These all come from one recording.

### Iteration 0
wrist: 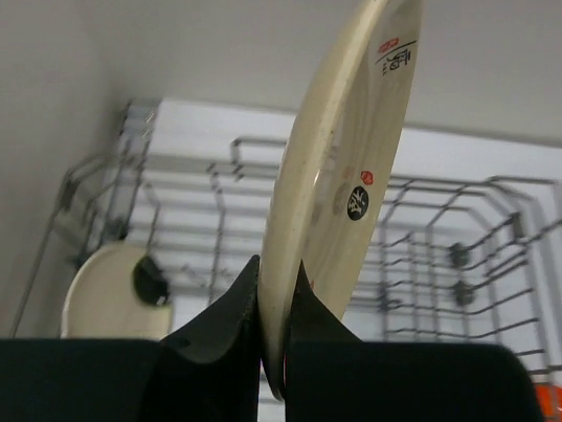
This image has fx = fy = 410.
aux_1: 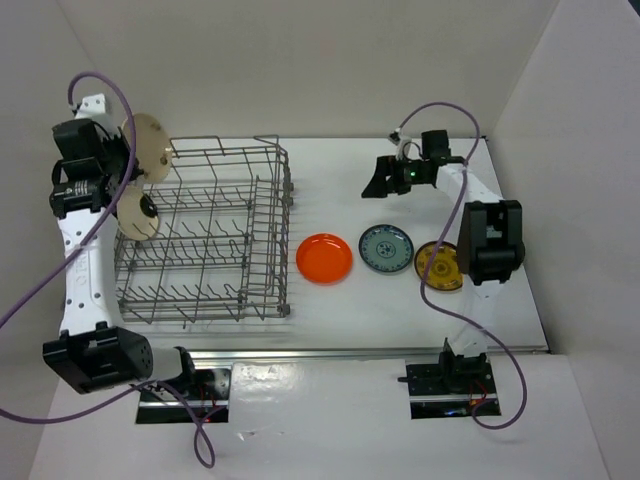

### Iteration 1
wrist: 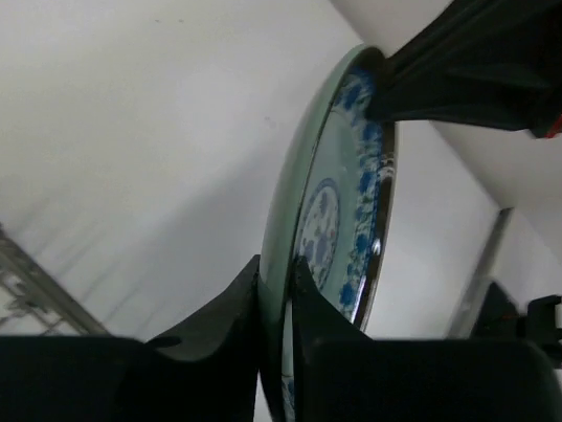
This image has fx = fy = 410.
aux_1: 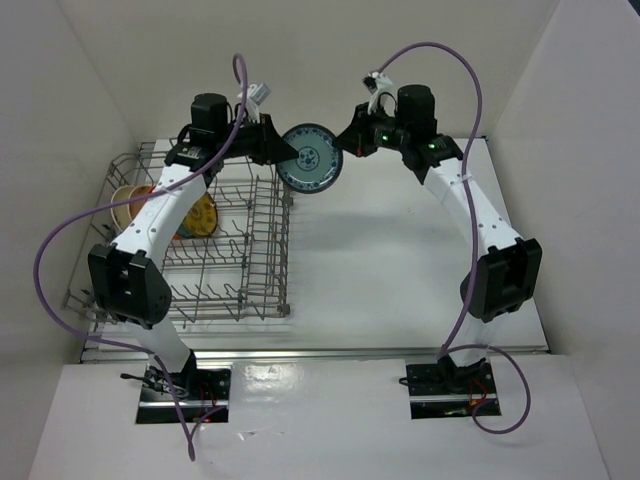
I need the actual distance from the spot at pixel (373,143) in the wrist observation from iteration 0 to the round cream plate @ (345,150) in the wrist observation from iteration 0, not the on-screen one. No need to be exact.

2 centimeters.

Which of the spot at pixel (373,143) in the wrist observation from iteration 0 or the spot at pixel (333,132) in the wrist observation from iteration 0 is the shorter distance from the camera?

The spot at pixel (333,132) in the wrist observation from iteration 0.

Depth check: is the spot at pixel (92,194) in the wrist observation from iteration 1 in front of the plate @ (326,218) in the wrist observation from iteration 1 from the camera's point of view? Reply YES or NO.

NO.

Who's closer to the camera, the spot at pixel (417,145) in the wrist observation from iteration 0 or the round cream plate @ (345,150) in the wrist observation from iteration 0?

The round cream plate @ (345,150) in the wrist observation from iteration 0.

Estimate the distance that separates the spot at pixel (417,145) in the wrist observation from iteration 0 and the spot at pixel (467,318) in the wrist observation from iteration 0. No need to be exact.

28 centimeters.

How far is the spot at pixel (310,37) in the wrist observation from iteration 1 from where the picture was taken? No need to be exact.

66 centimeters.

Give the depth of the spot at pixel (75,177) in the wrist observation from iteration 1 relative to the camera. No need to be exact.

42 centimeters.

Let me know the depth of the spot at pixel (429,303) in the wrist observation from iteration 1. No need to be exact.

61 centimeters.

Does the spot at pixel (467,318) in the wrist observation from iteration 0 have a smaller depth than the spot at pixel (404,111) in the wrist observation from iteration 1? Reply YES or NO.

NO.

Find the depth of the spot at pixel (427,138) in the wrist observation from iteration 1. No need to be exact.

73 centimeters.

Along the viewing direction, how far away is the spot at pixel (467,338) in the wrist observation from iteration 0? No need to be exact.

53 centimeters.

